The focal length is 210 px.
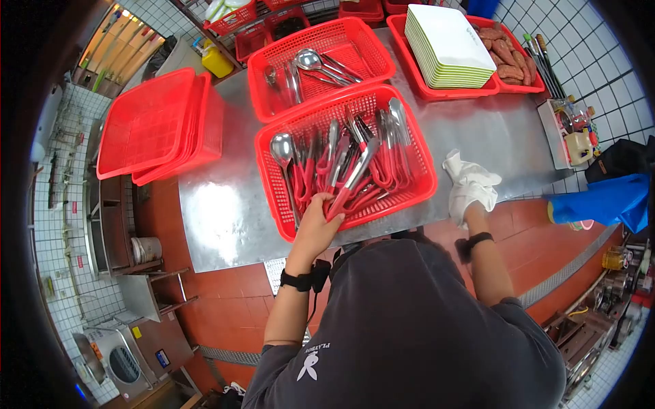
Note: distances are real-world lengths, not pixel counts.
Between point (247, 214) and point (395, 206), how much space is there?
19.57 inches

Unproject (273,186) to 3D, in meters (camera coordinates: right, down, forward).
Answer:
(-0.195, -0.066, 0.537)

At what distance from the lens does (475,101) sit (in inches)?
21.87

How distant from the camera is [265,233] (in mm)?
662

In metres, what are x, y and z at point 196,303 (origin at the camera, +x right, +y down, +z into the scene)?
(-1.596, 0.992, 1.657)

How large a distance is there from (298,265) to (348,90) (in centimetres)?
48.5

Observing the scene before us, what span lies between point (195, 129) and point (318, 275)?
0.58 m

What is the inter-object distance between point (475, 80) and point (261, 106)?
26.23 inches

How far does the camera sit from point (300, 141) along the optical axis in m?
0.56

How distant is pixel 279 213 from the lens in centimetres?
53.2

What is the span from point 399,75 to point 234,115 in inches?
26.10

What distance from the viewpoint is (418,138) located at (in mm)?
498

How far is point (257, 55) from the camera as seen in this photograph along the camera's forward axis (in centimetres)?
54.3

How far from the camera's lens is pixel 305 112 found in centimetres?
54.2

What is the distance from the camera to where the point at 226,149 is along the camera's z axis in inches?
26.78

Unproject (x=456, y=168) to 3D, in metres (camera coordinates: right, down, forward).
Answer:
(0.341, -0.132, 0.570)

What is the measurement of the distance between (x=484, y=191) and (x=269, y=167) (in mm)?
642

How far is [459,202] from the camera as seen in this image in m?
0.54
